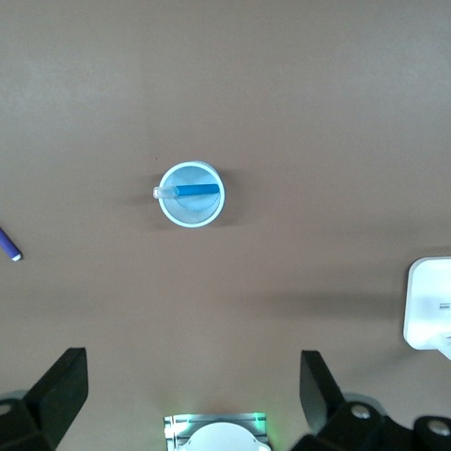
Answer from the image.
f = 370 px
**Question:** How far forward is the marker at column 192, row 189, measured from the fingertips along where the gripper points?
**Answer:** About 381 millimetres

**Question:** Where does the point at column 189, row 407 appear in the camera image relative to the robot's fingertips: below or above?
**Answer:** Below

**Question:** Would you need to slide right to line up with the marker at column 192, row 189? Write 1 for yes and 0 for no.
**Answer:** 0

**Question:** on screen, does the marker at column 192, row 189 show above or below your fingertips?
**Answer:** Above

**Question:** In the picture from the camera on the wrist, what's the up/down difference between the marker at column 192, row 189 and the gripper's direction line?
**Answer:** 71 millimetres up

